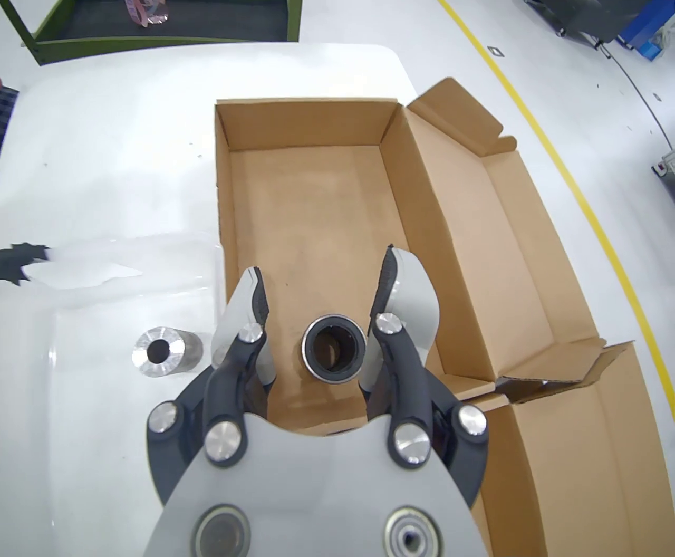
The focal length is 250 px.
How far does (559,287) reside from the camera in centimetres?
33.2

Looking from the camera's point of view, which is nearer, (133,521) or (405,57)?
(133,521)

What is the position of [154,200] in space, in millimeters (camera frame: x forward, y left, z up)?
(284, 200, 78)

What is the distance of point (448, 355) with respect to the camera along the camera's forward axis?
0.837 ft

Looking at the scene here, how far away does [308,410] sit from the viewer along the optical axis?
0.760ft

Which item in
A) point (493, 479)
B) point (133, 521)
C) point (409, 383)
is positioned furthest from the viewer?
point (493, 479)

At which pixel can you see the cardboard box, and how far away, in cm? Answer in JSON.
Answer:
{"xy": [316, 201], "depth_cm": 30.8}

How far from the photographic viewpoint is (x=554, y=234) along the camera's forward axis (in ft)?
1.16

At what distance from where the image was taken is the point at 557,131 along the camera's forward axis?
4.758ft

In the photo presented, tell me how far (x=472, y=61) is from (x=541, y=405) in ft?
7.00

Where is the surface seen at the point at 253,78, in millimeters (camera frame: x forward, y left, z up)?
(361, 110, 279)

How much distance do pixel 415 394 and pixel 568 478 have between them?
28.1 cm

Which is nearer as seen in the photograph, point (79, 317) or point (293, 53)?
point (79, 317)

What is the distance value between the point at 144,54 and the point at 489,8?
2.96 meters

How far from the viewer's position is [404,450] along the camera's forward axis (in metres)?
0.05

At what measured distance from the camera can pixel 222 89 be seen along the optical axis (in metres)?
0.35

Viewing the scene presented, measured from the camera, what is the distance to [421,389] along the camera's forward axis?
0.226ft

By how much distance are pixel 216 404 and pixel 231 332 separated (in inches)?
1.24
